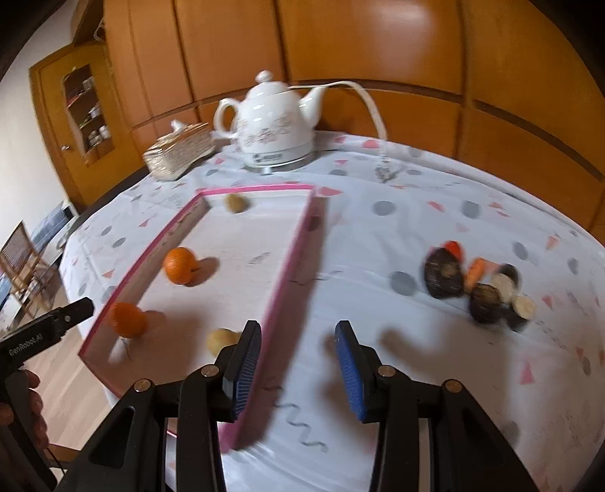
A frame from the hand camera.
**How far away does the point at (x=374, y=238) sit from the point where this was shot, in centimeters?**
Approx. 24.6 cm.

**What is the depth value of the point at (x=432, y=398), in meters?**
Approx. 0.061 m.

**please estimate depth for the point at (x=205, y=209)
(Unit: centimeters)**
Approx. 34.0 cm.

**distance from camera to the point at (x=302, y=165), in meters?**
Approx. 0.409 m.

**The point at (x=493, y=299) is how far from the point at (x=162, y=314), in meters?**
Approx. 0.321 m.

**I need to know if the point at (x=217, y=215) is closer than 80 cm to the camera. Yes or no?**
Yes.

